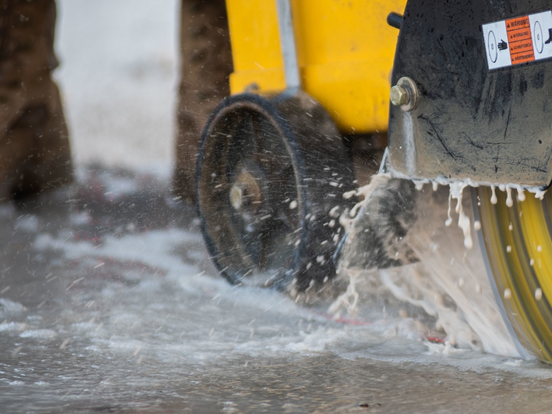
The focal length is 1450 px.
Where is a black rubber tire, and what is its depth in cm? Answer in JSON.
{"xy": [272, 190], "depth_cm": 187.2}
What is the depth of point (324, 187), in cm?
175.4
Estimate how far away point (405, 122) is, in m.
1.632
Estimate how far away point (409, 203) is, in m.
1.757
